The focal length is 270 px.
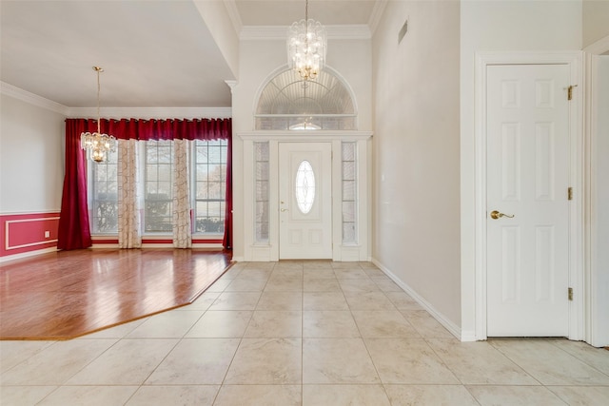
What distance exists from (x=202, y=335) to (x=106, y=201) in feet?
19.4

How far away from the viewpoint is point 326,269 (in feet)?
14.3

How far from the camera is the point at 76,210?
6.16 m

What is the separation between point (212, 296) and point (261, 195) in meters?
2.18

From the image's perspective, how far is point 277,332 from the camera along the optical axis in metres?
2.32

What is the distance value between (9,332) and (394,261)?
4.08 metres

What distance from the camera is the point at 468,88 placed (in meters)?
2.16

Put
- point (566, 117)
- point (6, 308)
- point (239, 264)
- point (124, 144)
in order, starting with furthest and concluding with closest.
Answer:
1. point (124, 144)
2. point (239, 264)
3. point (6, 308)
4. point (566, 117)

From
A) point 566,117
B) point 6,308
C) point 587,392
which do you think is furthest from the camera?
point 6,308

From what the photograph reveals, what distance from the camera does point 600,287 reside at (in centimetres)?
211

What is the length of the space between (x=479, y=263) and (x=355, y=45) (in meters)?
4.35

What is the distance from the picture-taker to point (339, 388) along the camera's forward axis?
5.36ft

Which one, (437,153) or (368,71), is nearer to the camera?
(437,153)

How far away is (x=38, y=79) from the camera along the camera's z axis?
4.82 metres

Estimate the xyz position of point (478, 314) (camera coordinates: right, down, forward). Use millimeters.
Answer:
(1410, 904, 2176)

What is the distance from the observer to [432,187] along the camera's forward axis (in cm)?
261

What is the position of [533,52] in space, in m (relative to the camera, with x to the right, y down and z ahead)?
(1.84, -1.21, 2.16)

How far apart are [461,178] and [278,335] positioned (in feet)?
6.53

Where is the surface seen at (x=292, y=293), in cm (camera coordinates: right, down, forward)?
(-14, 110, 327)

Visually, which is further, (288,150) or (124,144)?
(124,144)

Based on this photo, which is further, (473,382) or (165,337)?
(165,337)

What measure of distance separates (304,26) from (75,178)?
617 centimetres

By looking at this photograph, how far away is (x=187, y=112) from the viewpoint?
20.8 ft
